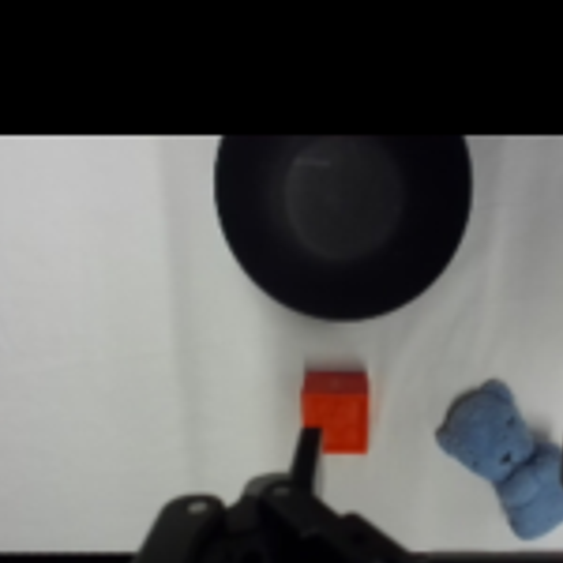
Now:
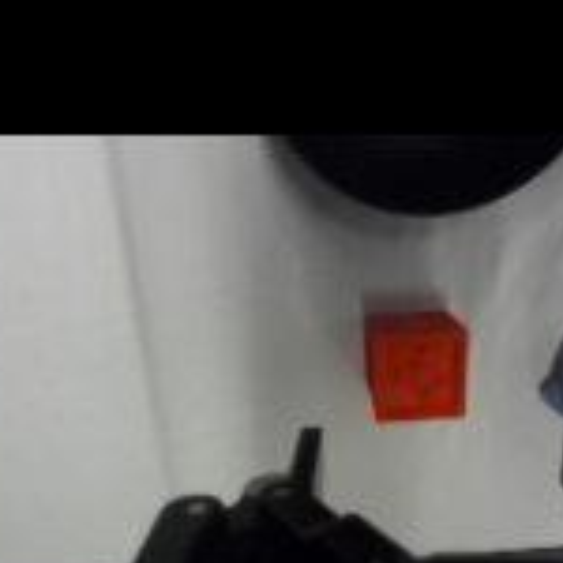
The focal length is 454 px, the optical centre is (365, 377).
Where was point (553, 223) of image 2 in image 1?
[445, 317]
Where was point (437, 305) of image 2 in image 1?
[359, 368]
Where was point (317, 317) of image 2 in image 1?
[270, 370]
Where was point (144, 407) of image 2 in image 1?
[138, 425]
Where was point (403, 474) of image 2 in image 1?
[331, 489]
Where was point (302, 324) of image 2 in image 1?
[259, 374]
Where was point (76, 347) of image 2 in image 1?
[91, 378]
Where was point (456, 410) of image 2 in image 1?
[360, 448]
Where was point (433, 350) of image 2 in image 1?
[344, 406]
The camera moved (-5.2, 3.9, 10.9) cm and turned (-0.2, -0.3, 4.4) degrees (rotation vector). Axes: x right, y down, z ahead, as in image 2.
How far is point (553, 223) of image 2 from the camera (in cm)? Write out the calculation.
Same point in image 1: (445, 317)
Lens distortion: small
Without the rotation = (445, 317) rotated by (0.2, 0.3, -4.4) degrees = (443, 309)
Parallax in x = 443 - 553 = -110 px
Pixels from centre = 443 - 365 = 78 px
Depth = (focal length * move right - pixels from centre * move ahead) / parallax = (454 * (-5.2) - 78 * 10.9) / (-110) = (-2360.8 - 850.2) / (-110) = -3211 / (-110) = 29.2 cm
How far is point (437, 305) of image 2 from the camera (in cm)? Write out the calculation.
Same point in image 1: (359, 368)
Lens distortion: small
Without the rotation = (359, 368) rotated by (0.2, 0.3, -4.4) degrees = (361, 367)
Parallax in x = 361 - 437 = -76 px
Pixels from centre = 361 - 365 = -4 px
Depth = (focal length * move right - pixels from centre * move ahead) / parallax = (454 * (-5.2) - (-4) * 10.9) / (-76) = (-2360.8 - (-43.6)) / (-76) = -2317.2 / (-76) = 30.5 cm
